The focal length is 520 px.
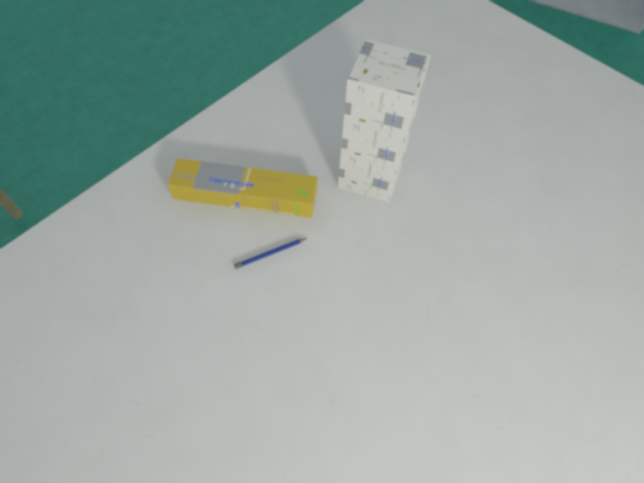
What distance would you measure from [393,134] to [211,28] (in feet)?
5.125

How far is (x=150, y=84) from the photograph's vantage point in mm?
1769

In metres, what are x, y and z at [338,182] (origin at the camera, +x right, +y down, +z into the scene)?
(0.022, -0.080, 0.701)

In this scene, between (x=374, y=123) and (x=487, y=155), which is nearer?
(x=374, y=123)

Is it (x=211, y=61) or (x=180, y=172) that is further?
(x=211, y=61)

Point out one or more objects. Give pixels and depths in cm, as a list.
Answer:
- pencil [268,253]: 65.2 cm
- box [379,117]: 57.4 cm

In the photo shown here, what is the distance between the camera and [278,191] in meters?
0.666

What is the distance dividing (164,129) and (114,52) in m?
0.419

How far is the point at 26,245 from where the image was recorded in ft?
2.154

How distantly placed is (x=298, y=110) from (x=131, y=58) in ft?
4.273

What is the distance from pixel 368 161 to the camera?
64.3 cm

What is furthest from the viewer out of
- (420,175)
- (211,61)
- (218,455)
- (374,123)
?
(211,61)

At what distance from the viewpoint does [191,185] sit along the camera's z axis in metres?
0.667

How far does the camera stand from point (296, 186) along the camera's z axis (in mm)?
671

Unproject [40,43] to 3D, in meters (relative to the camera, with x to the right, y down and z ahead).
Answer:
(-1.005, -0.706, 1.853)

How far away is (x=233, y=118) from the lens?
770mm

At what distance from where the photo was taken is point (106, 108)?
5.610ft

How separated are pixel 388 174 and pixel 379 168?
0.047 feet
